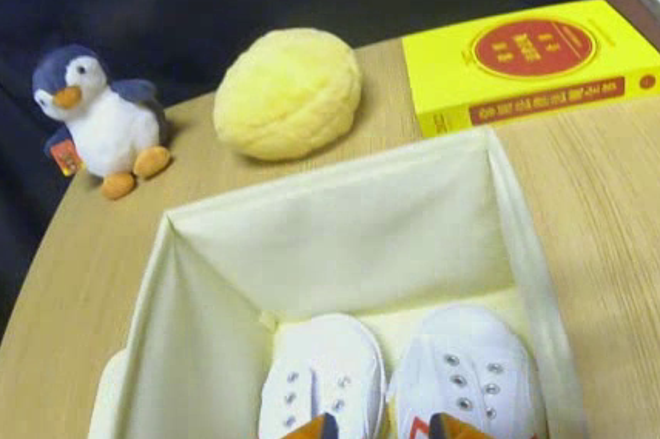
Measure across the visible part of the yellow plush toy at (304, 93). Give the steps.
Real span ≈ 14.6 cm
Edges: (216, 93), (360, 93)
Span in pixels = 360 − 216 = 144 px
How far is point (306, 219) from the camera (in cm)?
28.3
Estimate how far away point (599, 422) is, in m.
0.269
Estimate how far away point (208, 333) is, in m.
0.290
